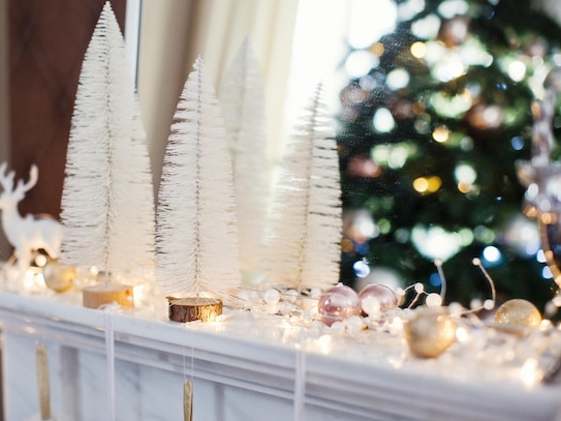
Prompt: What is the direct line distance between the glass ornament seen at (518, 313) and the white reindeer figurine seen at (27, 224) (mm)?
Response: 764mm

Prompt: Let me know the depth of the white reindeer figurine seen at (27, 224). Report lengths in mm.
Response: 1400mm

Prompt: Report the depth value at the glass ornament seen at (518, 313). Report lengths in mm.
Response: 1012mm

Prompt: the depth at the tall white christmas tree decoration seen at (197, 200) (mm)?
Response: 1162mm

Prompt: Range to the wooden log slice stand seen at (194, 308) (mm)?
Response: 1132mm

